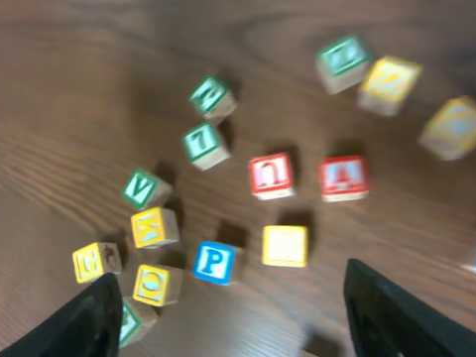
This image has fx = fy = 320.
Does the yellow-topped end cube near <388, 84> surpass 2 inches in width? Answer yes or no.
No
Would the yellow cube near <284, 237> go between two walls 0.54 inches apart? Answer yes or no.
No
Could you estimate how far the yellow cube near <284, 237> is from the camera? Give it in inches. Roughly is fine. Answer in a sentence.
The yellow cube near <284, 237> is at a depth of 10 inches.
